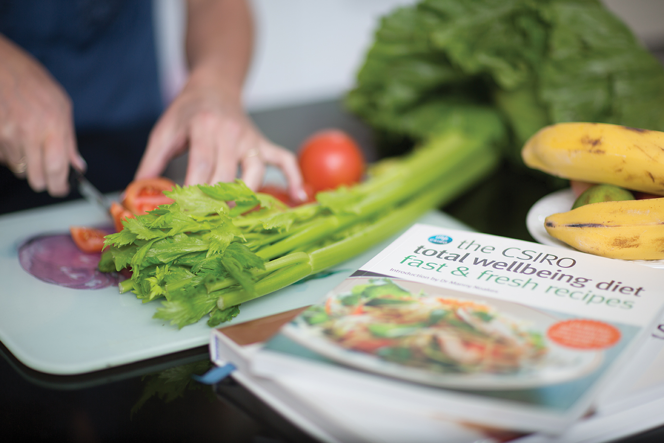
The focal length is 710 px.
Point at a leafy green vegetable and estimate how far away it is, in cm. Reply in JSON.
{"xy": [277, 234], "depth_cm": 53.0}
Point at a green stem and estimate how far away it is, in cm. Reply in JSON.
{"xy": [370, 230], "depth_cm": 59.8}
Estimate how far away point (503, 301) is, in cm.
42.8
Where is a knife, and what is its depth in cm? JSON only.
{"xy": [89, 190], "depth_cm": 66.9}
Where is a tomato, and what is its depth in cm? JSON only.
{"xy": [330, 160], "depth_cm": 77.7}
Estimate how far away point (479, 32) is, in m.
0.751
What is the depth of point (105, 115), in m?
0.987
